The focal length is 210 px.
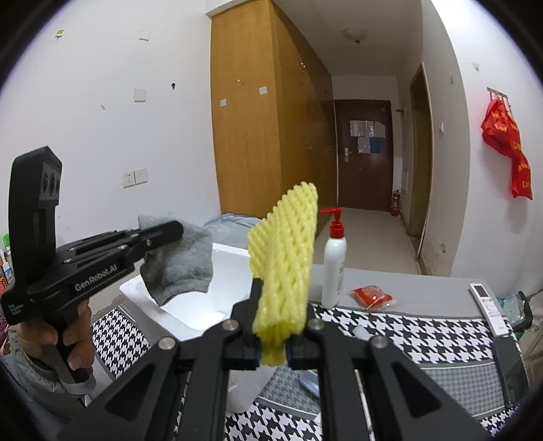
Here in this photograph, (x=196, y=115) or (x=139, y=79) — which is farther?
(x=196, y=115)

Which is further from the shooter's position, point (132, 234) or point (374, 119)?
point (374, 119)

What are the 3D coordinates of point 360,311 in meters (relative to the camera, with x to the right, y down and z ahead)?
(0.180, 0.163, 0.373)

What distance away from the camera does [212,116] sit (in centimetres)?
148.8

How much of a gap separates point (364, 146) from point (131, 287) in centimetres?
384.7

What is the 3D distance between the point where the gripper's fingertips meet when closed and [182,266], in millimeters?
97

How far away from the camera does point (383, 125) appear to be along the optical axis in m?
2.919

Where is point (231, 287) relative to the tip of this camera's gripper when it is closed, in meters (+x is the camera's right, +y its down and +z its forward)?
(-0.068, 0.057, 0.203)

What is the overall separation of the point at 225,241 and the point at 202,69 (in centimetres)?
142.5

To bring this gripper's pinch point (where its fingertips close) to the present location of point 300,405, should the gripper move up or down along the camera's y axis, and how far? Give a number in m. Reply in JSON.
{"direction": "down", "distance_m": 0.200}

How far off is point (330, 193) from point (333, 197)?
25.2 cm

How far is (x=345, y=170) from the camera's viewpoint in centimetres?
353.4

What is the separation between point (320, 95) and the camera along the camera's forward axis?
2318mm

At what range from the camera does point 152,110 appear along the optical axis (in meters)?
1.001

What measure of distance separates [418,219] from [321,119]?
184.3 cm

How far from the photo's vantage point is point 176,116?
46.69 inches

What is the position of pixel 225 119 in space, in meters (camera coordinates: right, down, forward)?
(-0.372, -0.882, 1.458)

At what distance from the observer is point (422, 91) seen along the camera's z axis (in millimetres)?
1494

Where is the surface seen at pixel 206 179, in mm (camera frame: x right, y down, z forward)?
(-523, -413, 1572)

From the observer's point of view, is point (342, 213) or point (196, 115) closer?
point (196, 115)

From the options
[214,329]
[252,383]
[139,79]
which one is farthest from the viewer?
[139,79]

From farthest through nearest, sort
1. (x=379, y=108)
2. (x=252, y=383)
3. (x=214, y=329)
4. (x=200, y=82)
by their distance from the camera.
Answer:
(x=379, y=108) > (x=200, y=82) > (x=252, y=383) > (x=214, y=329)

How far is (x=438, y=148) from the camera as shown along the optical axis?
1.247m

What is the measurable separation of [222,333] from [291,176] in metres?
1.621

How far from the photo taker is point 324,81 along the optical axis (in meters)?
2.511

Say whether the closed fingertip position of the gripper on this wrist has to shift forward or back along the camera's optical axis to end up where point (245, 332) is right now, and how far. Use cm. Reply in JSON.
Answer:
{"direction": "back", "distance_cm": 5.3}

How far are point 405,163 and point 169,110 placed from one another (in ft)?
10.731
